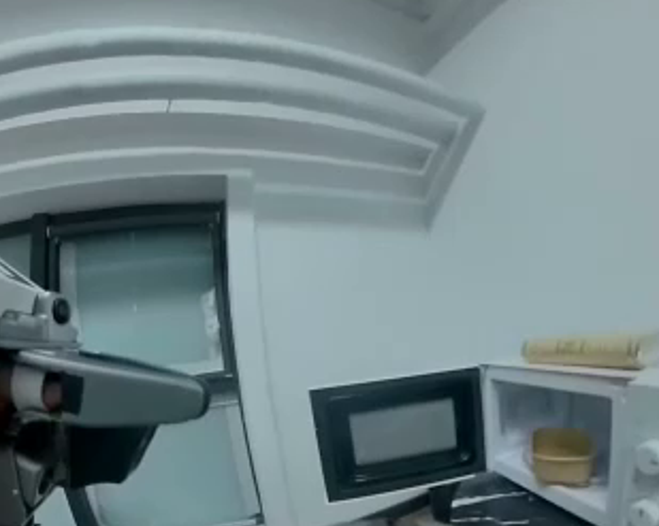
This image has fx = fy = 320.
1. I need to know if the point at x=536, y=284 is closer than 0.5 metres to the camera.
no
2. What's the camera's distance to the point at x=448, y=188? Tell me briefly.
About 1.60 metres.
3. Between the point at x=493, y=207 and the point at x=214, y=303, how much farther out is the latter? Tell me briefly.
0.27 metres, approximately.
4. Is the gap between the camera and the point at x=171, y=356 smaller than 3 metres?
yes
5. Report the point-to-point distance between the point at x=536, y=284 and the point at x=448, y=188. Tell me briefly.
Roughly 0.72 metres in a straight line.
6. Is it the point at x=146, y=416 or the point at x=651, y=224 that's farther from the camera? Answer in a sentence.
The point at x=651, y=224 is further.
